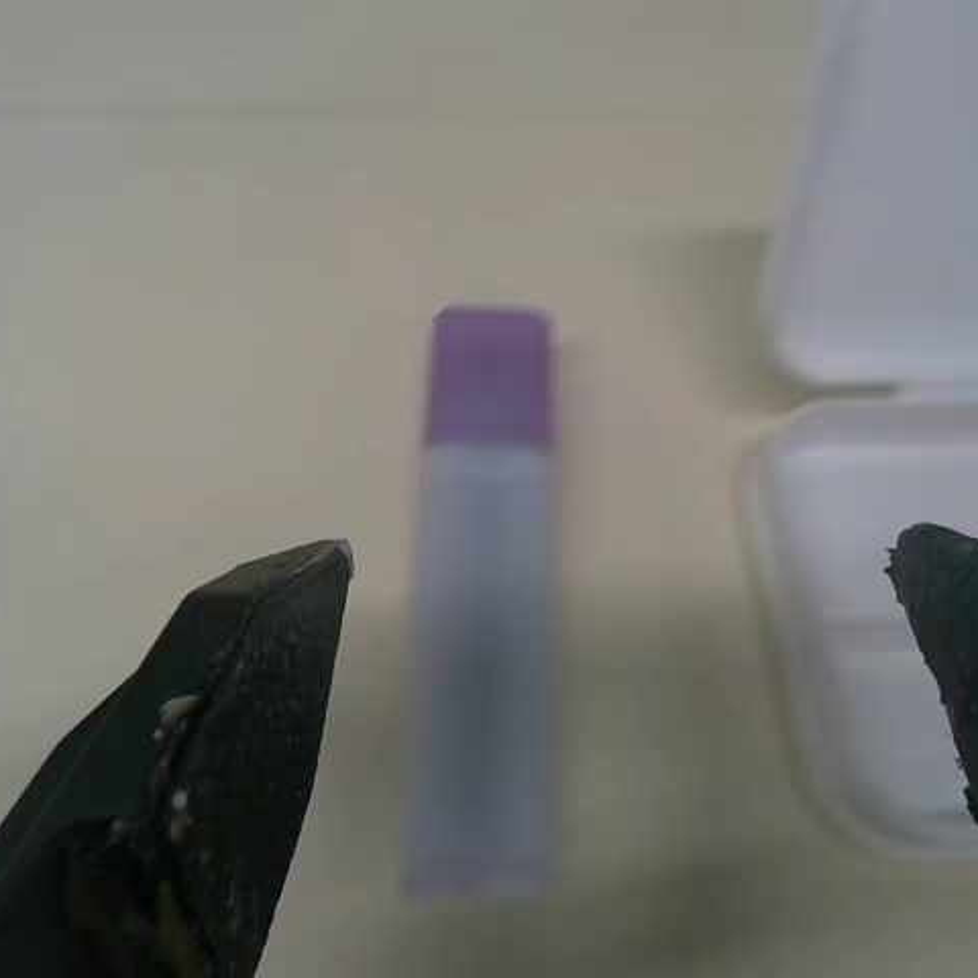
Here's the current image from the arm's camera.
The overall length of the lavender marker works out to 4.8 in.
